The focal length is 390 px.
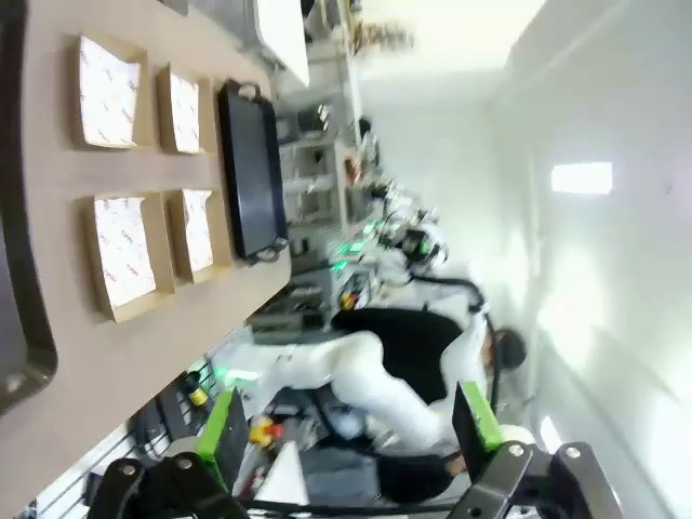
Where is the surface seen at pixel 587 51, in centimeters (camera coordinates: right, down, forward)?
(197.3, -174.2, 241.9)

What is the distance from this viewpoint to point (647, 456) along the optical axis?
73.22 inches

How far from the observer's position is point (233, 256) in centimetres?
75.6

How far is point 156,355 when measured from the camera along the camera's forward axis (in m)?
0.489

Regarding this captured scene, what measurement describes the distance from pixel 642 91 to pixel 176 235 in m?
2.811

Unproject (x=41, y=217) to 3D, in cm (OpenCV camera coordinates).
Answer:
(-30.7, -4.8, 30.9)

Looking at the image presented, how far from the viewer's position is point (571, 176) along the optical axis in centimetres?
307.0

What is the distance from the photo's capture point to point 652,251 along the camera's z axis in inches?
79.23

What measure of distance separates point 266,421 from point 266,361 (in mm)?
238

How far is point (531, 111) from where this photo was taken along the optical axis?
145.70 inches

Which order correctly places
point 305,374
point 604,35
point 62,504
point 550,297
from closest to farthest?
1. point 62,504
2. point 305,374
3. point 604,35
4. point 550,297

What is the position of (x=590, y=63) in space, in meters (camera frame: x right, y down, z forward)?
(1.971, -1.622, 2.412)

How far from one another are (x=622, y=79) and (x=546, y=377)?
9.776 ft

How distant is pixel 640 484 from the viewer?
1862 millimetres

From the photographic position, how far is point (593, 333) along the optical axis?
9.177ft

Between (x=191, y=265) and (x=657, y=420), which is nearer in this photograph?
(x=191, y=265)

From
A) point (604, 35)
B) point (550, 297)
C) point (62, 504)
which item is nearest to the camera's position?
point (62, 504)

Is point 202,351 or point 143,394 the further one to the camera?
point 202,351

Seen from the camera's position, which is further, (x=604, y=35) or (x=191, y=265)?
(x=604, y=35)

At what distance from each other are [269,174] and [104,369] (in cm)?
69.6

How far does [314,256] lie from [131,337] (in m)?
2.038

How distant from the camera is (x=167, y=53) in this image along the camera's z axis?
529mm

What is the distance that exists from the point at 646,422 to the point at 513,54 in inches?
159.23
